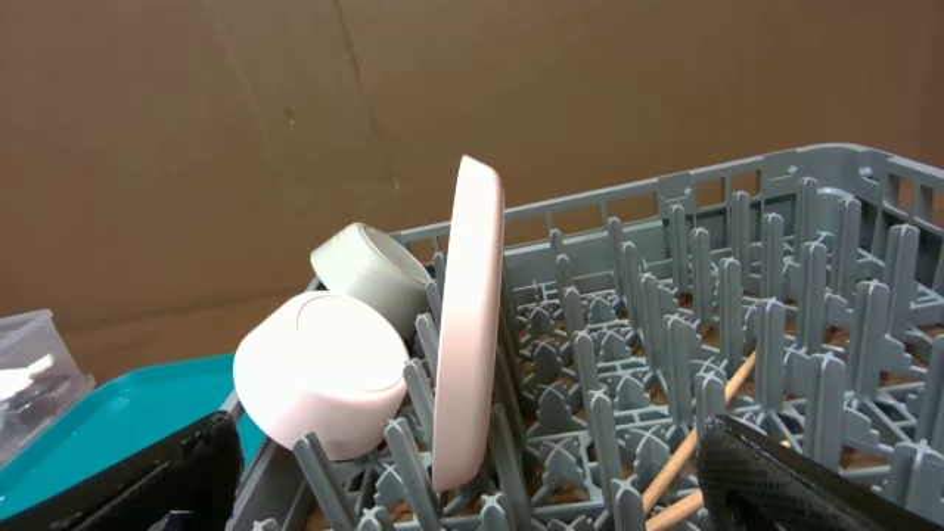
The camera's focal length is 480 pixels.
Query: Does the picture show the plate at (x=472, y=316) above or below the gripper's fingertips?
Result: In the picture, the plate at (x=472, y=316) is above the gripper's fingertips.
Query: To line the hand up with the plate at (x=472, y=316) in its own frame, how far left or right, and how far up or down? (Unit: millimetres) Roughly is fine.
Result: Move 2mm right and 29mm down.
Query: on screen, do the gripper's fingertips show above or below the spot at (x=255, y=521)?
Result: The gripper's fingertips appear above the spot at (x=255, y=521) in the 2D image.
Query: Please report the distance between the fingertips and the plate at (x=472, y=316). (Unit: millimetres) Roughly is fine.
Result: About 99mm from the plate at (x=472, y=316).
